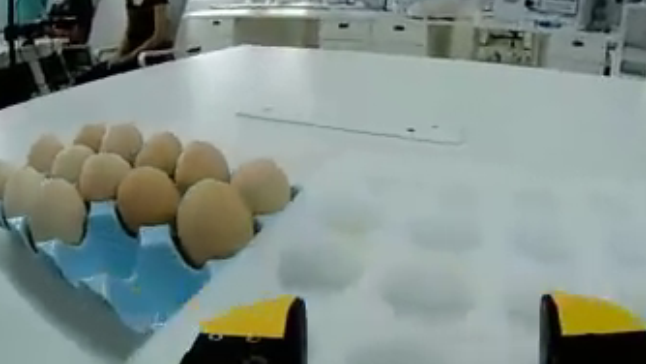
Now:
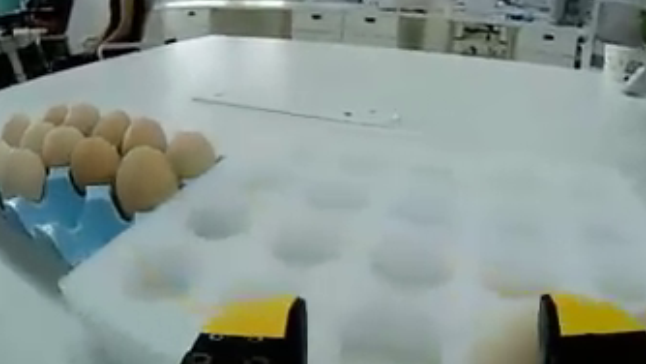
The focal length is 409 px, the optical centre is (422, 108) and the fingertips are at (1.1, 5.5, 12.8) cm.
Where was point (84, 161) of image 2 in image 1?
[134, 196]
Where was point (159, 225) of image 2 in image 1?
[240, 277]
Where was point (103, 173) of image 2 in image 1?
[159, 210]
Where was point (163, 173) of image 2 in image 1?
[234, 211]
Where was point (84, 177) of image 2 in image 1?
[135, 215]
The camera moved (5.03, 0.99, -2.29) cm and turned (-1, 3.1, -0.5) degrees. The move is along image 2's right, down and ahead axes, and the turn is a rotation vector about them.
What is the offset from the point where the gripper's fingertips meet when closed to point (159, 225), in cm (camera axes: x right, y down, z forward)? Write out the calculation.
Match in image 1: (240, 277)
Lens distortion: too large to triangulate
Depth ≈ 18.0 cm
Right of the camera ≈ -14.1 cm
Down from the camera ≈ 6.3 cm
From the fingertips = (right, down, depth) - fingertips = (-14.1, 6.3, 18.0) - (1.1, 5.5, 12.8) = (-15.2, 0.8, 5.2) cm
If I closed now, would that point be between the fingertips? no
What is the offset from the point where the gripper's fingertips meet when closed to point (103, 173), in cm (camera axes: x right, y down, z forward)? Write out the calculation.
Match in image 1: (159, 210)
Lens distortion: noticeable, but triangulation still works here
Without the rotation = (159, 210) rotated by (1, -3.1, 0.5) degrees = (127, 204)
Parallax in y = 204 - 173 = 31 px
Pixels from centre = 204 - 108 = 96 px
Depth = (focal length * move down - pixels from centre * move ahead) / parallax = (409 * 0.99 - 96 * (-2.29)) / 31 = (404.91 - (-219.84)) / 31 = 624.75 / 31 = 20.2 cm
Right of the camera ≈ -20.6 cm
Down from the camera ≈ 4.1 cm
From the fingertips = (right, down, depth) - fingertips = (-20.6, 4.1, 20.2) - (1.1, 5.5, 12.8) = (-21.7, -1.4, 7.4) cm
If I closed now, would that point be between the fingertips? no
